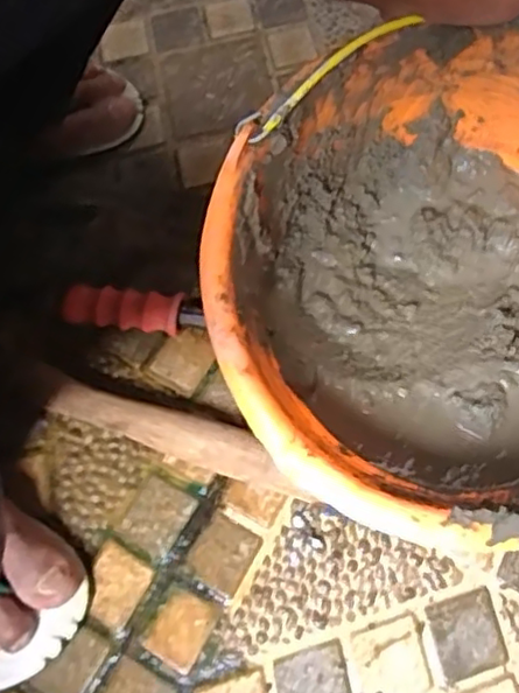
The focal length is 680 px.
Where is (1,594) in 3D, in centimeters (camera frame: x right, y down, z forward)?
(-15.9, 14.9, 53.7)

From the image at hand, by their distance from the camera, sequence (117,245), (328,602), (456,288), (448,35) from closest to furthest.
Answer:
1. (448,35)
2. (456,288)
3. (328,602)
4. (117,245)

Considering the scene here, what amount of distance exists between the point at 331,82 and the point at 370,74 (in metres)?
0.031

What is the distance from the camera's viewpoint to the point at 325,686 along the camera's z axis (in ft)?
1.685

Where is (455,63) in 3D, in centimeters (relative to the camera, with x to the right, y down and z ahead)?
(12.7, -18.6, 40.3)

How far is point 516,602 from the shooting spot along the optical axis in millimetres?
500

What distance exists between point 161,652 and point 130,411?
6.28 inches

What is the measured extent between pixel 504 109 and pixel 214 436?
0.317 m

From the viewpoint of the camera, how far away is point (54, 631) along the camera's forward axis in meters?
0.542

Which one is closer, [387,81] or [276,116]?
[276,116]

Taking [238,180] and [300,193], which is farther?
[300,193]

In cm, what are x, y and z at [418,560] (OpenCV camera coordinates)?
(11.8, 14.6, 51.8)

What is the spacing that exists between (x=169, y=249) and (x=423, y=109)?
0.251m

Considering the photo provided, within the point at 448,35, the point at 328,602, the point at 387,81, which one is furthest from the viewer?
the point at 328,602

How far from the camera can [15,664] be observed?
0.539 m

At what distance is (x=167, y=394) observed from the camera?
22.64 inches

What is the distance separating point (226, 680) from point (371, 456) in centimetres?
21.9

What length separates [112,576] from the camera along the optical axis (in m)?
0.553

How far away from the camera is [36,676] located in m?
0.551

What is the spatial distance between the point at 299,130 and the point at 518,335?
189 mm

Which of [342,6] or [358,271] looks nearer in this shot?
[358,271]

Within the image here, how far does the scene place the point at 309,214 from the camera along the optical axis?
17.93 inches

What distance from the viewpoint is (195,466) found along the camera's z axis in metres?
0.556
